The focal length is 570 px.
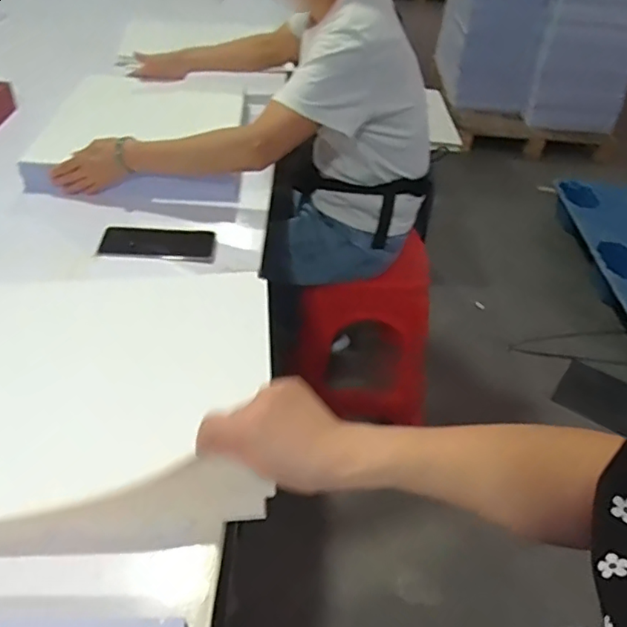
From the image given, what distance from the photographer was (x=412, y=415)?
5.436 ft

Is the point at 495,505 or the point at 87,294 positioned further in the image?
the point at 87,294

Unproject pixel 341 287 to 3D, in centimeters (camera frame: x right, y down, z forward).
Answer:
(6.0, -5.7, 122.0)

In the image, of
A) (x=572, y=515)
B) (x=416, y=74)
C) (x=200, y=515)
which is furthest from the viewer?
(x=416, y=74)

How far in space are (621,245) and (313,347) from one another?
1.422 m

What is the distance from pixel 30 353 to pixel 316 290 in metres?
0.640

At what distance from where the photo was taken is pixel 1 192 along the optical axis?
981mm

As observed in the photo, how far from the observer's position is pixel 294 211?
1293 mm

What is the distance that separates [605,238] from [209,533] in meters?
2.059

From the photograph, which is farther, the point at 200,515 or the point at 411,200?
the point at 411,200

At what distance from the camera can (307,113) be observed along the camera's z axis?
88.1 centimetres

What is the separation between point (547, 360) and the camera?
1802 millimetres

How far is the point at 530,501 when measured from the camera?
1.317 ft

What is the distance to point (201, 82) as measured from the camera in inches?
50.76

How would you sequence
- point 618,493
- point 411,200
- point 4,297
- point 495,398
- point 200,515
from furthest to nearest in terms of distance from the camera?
point 495,398, point 411,200, point 4,297, point 200,515, point 618,493

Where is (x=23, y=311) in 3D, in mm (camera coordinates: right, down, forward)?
(-387, -2, 757)

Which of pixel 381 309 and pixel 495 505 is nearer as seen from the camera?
pixel 495 505

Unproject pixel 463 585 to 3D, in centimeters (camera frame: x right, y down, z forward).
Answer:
(32.1, 57.9, 121.2)

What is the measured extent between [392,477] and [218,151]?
0.597 metres

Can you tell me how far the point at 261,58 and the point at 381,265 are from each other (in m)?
0.534

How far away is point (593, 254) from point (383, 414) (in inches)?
42.29

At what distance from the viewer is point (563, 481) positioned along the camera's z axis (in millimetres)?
393

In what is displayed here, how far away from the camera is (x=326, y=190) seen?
1163mm
